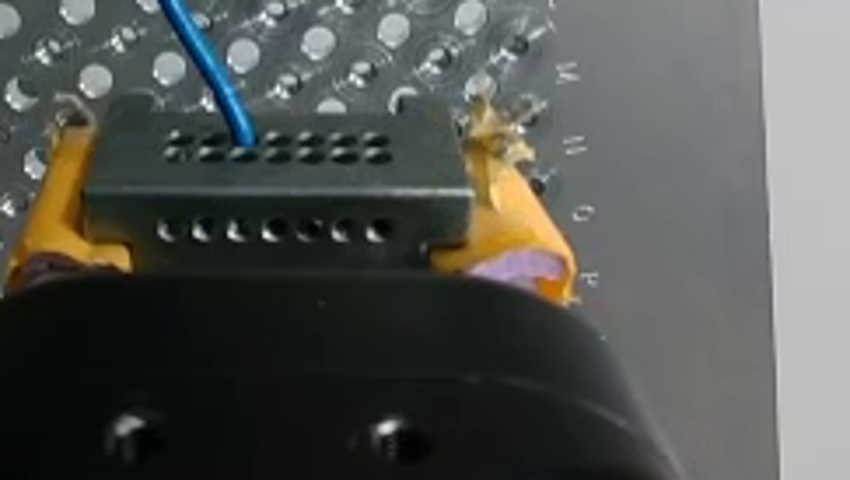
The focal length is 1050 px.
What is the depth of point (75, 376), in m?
0.08
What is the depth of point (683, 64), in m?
0.28
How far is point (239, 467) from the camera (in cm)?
7.6
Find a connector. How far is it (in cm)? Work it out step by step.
Position in the image: (271, 211)
Opposite edges: (85, 183), (470, 187)
Size in pixels = √((470 − 85)² + (187 − 183)²) = 385 px
Physical size ≈ 4.5 cm
Depth = focal length × physical size ÷ size in pixels = 1050 × 4.5 ÷ 385 = 12.3 cm
